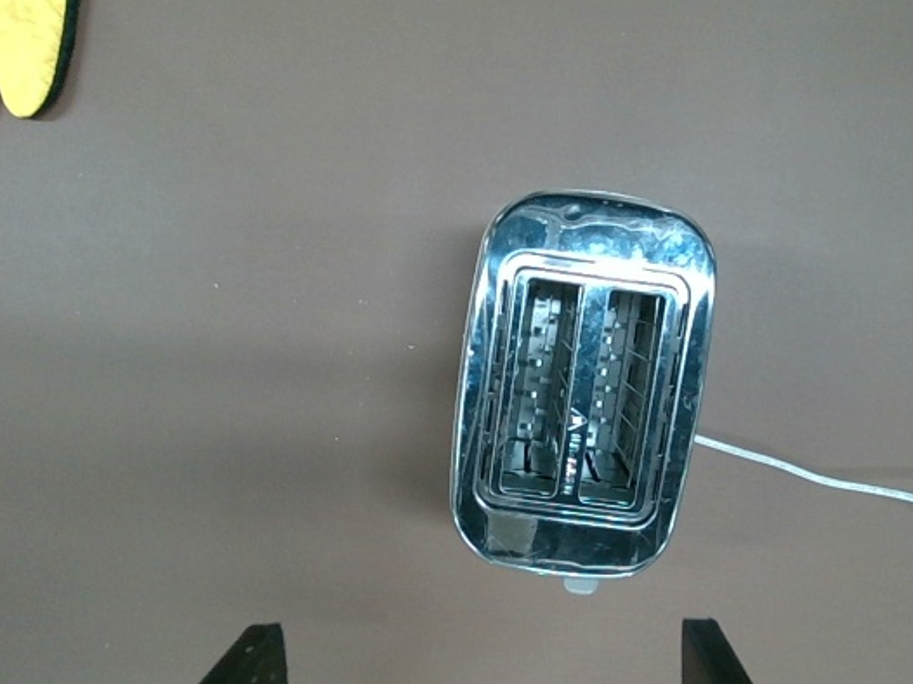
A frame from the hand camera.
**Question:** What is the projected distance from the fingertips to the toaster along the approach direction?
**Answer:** ~27.2 centimeters.

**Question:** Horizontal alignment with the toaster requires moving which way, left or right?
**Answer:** Right.

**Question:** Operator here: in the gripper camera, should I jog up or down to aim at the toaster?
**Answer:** Up.

